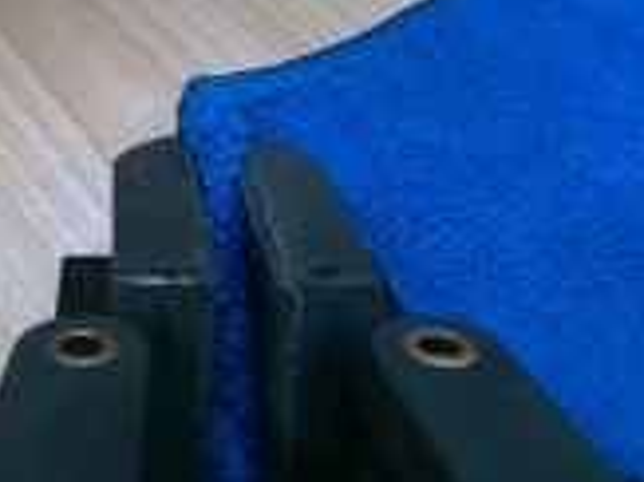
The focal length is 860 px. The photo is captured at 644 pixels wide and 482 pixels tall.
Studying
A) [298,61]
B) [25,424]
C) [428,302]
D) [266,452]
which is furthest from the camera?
[298,61]

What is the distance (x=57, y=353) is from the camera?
67 millimetres

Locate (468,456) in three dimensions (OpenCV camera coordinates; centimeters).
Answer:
(0.9, 1.4, 6.2)

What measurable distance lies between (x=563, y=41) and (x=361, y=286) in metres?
0.087

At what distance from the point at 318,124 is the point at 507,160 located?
2.7cm

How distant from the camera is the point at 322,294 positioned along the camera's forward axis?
0.254 feet

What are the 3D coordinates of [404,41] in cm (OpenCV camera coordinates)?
(1.3, -3.3, 14.7)

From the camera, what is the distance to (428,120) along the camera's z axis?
13.6cm

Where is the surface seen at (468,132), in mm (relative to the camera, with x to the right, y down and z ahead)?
(21, -17, 135)

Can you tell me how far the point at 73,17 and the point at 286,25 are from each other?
1.52 inches

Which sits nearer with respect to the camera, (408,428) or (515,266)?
(408,428)

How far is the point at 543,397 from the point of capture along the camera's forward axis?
0.069 m

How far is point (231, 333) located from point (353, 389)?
0.060 feet

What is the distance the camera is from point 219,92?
0.132 m

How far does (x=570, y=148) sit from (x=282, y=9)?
0.180 ft

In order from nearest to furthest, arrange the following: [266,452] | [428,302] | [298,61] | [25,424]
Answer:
[25,424], [266,452], [428,302], [298,61]

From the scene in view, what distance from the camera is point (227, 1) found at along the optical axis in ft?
0.507

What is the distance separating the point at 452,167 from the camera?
131 millimetres

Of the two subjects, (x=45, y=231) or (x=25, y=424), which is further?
(x=45, y=231)

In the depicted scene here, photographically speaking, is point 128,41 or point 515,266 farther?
point 128,41

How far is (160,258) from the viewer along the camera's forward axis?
7.9cm

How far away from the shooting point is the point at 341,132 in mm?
133
